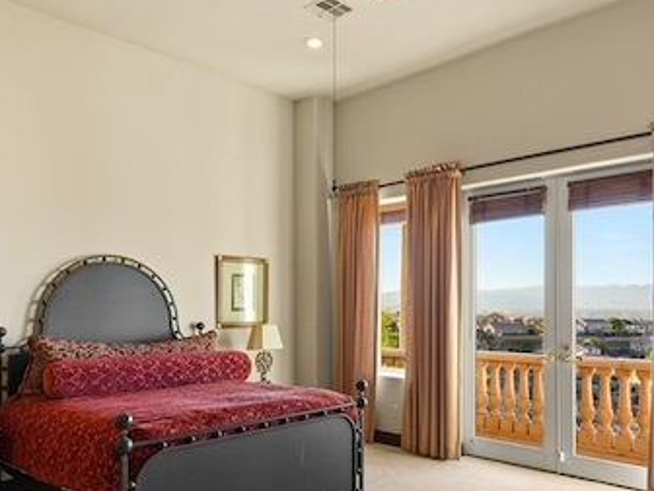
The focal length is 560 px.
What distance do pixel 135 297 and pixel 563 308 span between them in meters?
3.51

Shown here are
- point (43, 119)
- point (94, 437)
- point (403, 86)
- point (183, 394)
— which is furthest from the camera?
point (403, 86)

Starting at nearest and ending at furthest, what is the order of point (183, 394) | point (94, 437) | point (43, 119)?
point (94, 437), point (183, 394), point (43, 119)

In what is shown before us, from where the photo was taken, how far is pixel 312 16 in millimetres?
4514

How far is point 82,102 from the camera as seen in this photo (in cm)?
479

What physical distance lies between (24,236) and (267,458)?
2.61 meters

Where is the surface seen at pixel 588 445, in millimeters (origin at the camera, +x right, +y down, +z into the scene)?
(2094, 1590, 4116)

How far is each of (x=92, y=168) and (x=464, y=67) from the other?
326 cm

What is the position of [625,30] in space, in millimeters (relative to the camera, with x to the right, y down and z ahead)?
(2183, -1546, 4058)

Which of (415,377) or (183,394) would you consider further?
(415,377)

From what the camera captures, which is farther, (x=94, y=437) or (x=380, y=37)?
(x=380, y=37)

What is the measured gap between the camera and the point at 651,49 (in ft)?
12.8

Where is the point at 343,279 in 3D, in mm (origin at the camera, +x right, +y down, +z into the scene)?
(193, 370, 5768)

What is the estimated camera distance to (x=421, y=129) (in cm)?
537

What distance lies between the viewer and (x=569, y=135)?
4288 millimetres

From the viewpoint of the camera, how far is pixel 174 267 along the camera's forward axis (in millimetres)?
5183

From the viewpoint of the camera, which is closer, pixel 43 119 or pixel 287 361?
pixel 43 119

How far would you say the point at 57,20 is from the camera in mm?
4715

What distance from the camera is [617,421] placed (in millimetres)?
4068

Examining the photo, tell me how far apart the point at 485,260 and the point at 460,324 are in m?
0.63

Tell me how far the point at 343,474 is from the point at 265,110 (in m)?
3.93

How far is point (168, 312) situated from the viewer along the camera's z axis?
501 centimetres

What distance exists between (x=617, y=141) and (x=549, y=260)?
101 cm
